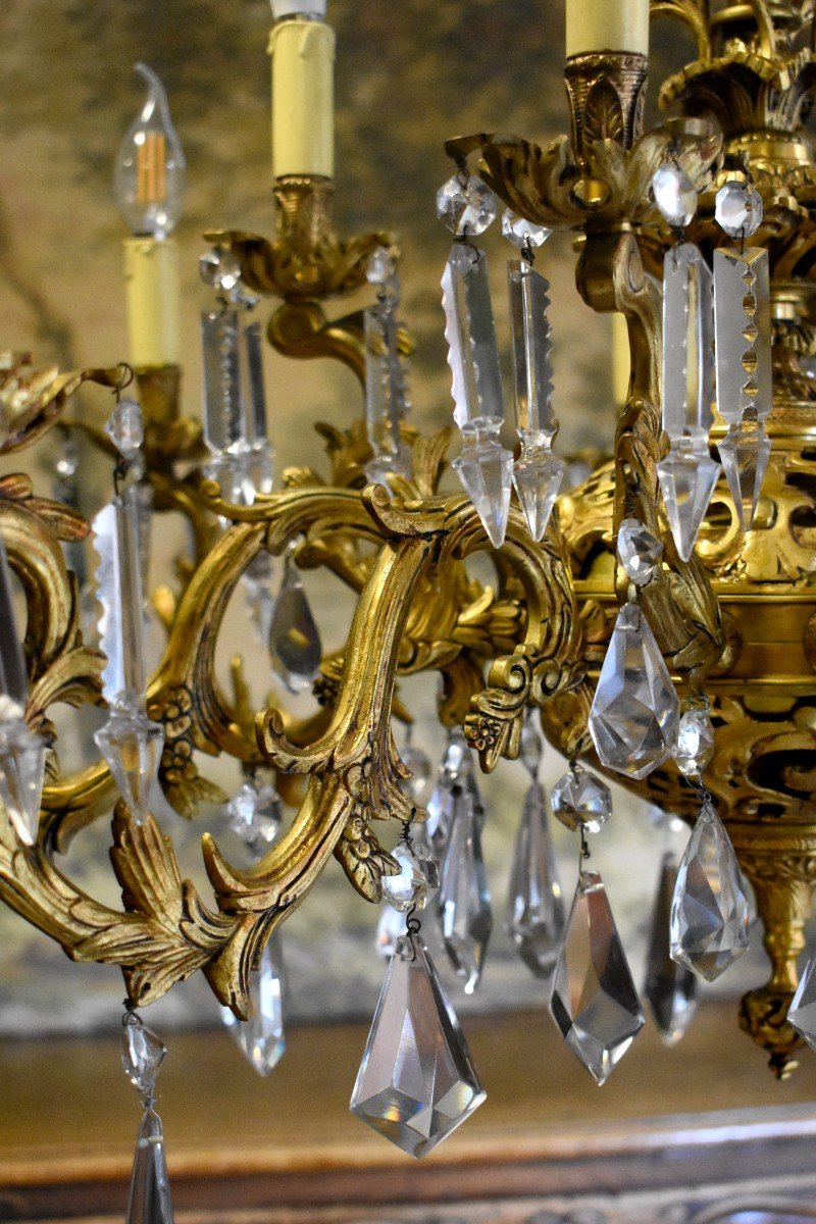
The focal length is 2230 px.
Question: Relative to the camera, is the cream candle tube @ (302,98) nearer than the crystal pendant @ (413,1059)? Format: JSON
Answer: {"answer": false}

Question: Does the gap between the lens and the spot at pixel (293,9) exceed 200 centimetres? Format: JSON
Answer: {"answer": false}

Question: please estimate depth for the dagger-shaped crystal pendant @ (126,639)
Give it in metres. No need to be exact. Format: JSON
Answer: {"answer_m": 0.76}

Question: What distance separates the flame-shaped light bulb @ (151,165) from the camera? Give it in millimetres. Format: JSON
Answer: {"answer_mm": 1173}

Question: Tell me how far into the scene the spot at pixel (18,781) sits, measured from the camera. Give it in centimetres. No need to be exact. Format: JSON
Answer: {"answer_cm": 70}

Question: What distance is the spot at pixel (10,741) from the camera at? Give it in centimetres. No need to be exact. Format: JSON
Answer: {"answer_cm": 69}

